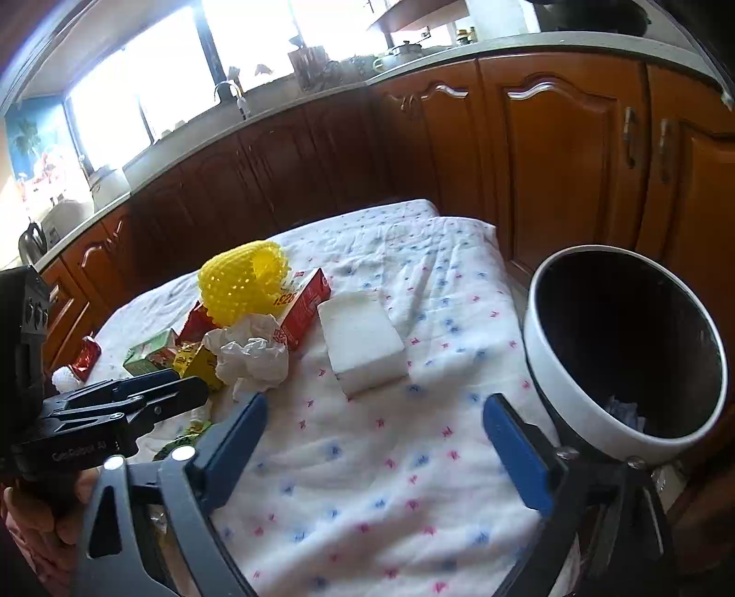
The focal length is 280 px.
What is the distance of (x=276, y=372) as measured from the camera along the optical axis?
200 millimetres

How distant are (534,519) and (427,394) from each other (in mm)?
107

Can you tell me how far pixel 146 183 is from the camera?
102.3cm

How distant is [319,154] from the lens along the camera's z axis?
1.287 metres

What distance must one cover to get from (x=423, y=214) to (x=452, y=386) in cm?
40.7

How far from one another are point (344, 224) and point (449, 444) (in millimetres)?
484

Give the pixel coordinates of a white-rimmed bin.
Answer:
[625,349]

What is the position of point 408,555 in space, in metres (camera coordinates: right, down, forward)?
(0.018, 0.127, 0.109)

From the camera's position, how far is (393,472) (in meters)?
0.150

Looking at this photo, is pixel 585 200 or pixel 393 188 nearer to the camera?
pixel 585 200

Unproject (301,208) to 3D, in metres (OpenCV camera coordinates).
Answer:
(-0.394, -0.582, 1.438)

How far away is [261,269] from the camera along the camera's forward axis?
0.236m

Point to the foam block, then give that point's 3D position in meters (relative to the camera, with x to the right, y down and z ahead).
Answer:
[363,345], at (-0.006, 0.020, 0.186)

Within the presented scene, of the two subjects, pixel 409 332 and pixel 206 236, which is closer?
pixel 409 332

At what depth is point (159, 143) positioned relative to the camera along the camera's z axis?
128.8cm

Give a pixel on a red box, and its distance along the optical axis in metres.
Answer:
(306,308), 0.259 metres

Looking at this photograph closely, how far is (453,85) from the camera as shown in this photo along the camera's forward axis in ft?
1.954

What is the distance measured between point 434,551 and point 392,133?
146.2 centimetres

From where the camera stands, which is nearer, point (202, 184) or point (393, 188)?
point (202, 184)

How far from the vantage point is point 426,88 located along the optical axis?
28.49 inches
